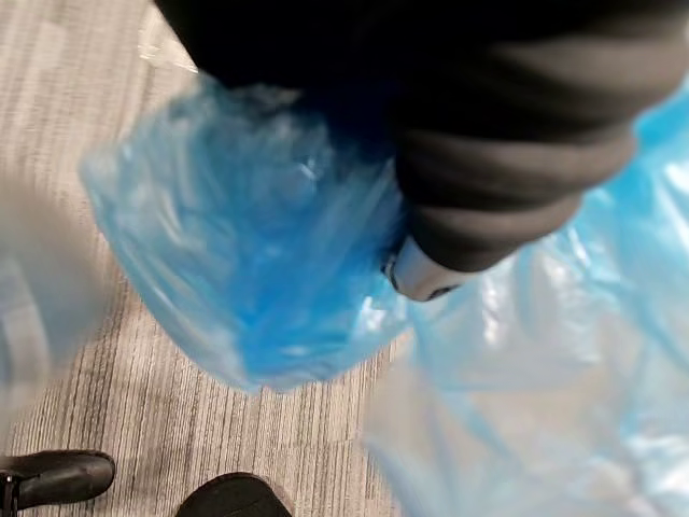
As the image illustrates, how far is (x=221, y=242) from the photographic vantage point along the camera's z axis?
0.106m

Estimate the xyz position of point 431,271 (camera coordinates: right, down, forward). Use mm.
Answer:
(20, 1, 84)

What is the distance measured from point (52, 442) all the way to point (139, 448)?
114 millimetres

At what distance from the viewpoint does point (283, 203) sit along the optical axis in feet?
0.305

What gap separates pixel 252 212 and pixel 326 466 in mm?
677

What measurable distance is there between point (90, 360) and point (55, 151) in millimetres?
312

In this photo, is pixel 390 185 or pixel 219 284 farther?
pixel 219 284

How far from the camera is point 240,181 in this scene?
0.312 feet

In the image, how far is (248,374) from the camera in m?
0.123

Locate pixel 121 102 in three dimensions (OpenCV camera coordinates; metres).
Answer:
(-0.368, -0.258, 0.516)

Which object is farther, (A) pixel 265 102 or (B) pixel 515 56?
(A) pixel 265 102

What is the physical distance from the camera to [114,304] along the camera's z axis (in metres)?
0.512

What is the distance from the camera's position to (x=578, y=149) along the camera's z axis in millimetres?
49

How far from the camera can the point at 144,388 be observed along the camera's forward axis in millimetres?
525

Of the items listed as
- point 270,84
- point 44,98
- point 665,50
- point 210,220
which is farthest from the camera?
point 44,98

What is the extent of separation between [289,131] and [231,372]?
0.090m

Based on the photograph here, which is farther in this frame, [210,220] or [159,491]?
[159,491]

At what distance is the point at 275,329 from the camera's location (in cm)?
11.9

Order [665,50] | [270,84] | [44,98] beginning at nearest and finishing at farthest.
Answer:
[665,50], [270,84], [44,98]

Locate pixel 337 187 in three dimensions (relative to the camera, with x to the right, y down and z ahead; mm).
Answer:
(-5, -21, 87)

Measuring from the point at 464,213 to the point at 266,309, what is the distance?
0.079 m

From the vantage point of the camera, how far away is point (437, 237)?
0.070 metres

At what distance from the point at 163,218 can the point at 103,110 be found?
556 mm
